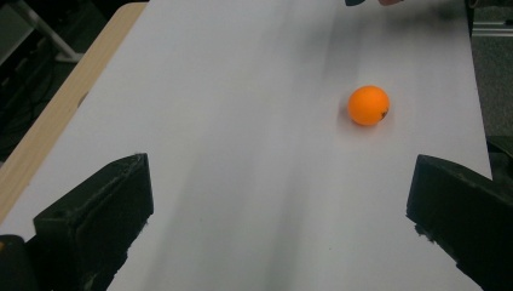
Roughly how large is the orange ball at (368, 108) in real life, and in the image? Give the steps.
Real size ≈ 3.8 cm
Edges: (368, 86), (368, 125)
Apparent size = 125 - 86 = 39 px
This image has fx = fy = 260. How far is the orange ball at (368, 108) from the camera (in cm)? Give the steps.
Distance from the camera = focal length * real size / apparent size = 260 * 3.8 / 39 = 25.3 cm
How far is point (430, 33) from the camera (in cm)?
32.5
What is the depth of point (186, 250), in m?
0.250
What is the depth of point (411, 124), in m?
0.271
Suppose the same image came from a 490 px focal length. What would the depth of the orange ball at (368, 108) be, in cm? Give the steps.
Distance from the camera = focal length * real size / apparent size = 490 * 3.8 / 39 = 47.7 cm
